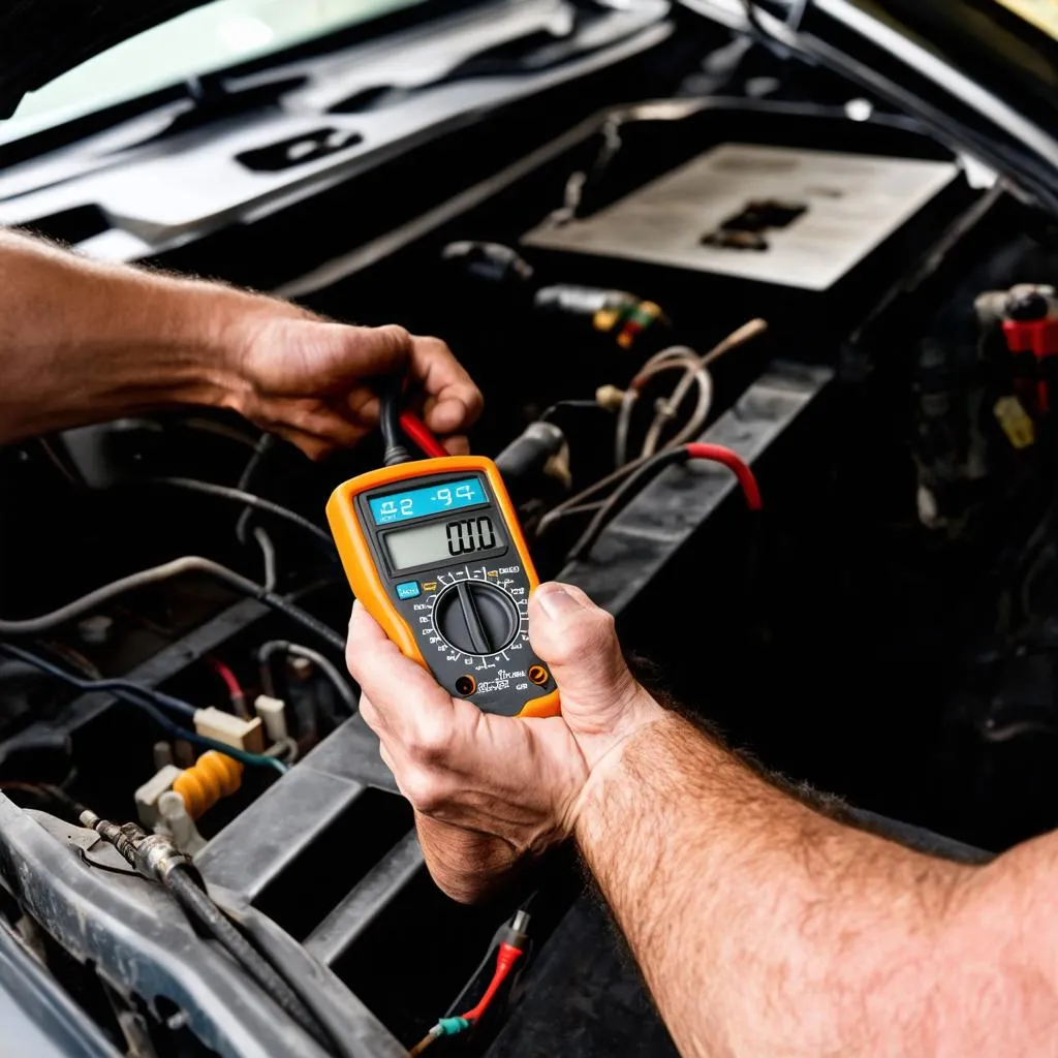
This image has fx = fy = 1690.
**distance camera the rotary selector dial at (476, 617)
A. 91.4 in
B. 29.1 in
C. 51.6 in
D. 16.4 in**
B

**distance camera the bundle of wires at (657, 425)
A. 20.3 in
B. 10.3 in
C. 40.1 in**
C

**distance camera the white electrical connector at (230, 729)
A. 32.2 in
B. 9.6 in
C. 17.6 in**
A

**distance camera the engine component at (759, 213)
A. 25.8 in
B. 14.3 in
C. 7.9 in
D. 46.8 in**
D

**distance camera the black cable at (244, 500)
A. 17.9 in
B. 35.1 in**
B

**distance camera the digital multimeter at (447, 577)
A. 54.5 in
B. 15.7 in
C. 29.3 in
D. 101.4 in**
C

